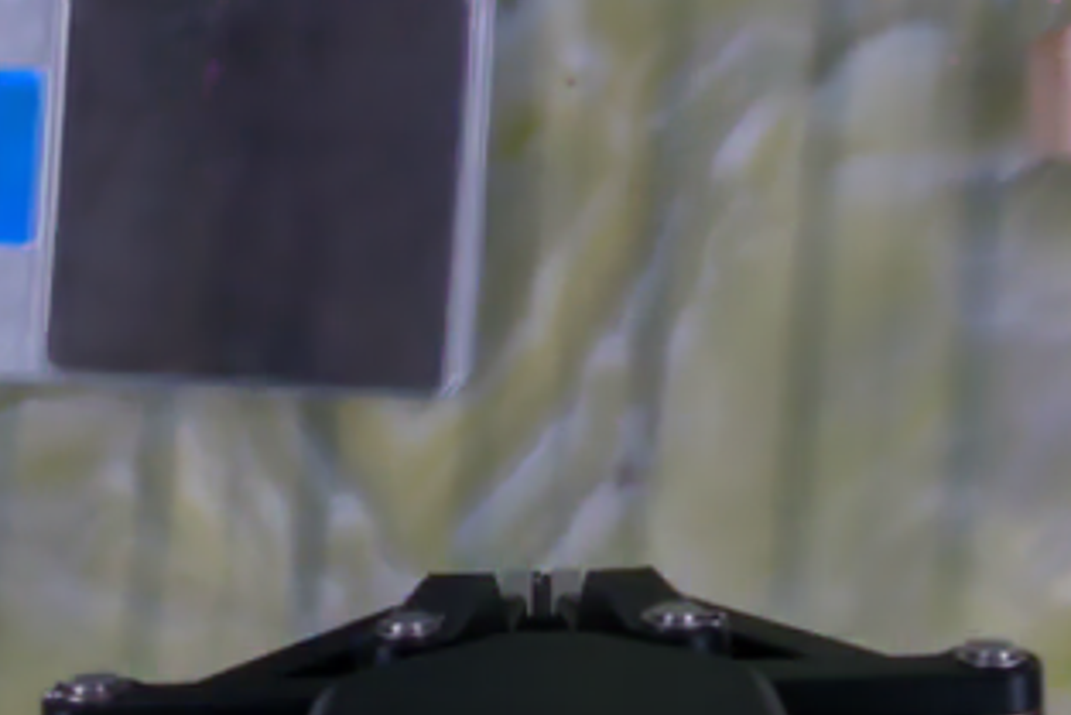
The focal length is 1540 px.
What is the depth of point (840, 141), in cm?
38.8
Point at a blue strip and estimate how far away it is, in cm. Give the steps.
Pixel: (11, 83)
Endpoints: (5, 245), (17, 68)
Size in the image = sqrt((17 - 5)^2 + (245 - 68)^2) = 177 px
Actual size ≈ 4.4 cm
Distance = focal length * actual size / size in the image = 1540 * 4.4 / 177 = 38.3 cm
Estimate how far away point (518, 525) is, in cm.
39.0
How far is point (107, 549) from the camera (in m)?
0.392
